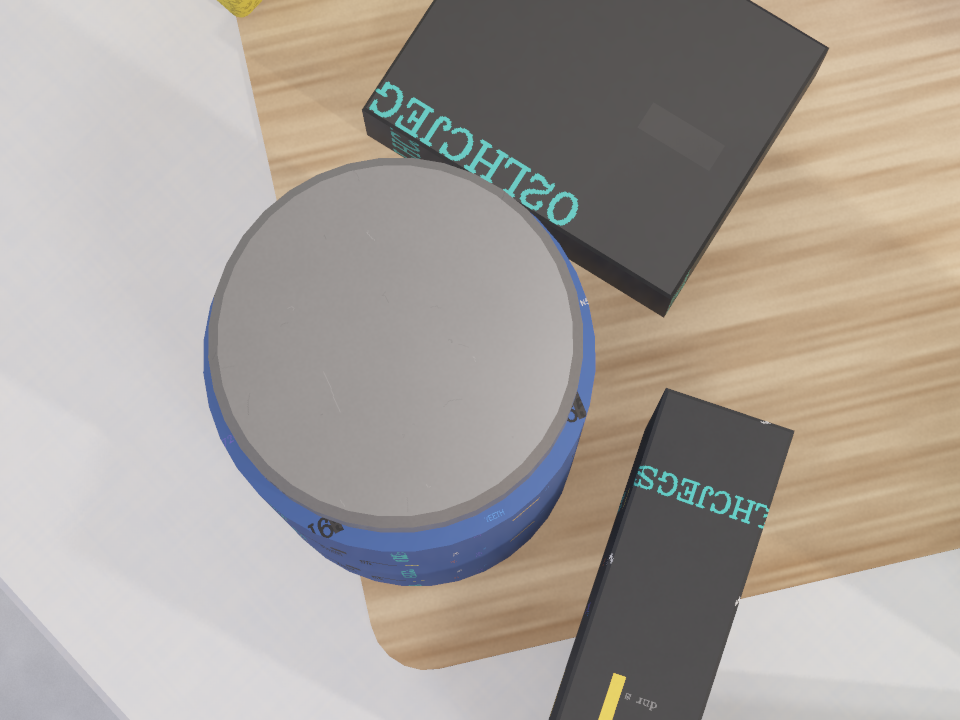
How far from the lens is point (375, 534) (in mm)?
465

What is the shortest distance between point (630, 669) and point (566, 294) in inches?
3.75

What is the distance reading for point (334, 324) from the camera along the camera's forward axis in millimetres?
454

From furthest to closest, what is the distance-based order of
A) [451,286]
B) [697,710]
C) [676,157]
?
1. [676,157]
2. [697,710]
3. [451,286]

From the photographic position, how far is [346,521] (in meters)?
0.450

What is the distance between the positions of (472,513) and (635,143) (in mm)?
150

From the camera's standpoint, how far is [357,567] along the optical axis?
0.543m

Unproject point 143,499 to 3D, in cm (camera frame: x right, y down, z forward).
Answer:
(-8.2, 3.4, 59.1)

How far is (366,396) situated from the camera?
45.2 centimetres

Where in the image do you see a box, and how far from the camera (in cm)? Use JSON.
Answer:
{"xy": [602, 118], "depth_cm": 57.6}

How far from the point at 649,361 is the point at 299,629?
0.354 feet

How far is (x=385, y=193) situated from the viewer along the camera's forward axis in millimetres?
458

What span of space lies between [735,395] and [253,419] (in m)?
0.176

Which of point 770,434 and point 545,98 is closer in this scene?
point 770,434

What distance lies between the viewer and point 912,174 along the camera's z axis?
0.601 metres

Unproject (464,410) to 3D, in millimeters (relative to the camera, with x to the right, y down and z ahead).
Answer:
(-3, 9, 451)

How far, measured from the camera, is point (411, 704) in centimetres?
58.3

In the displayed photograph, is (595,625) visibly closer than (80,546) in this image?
Yes
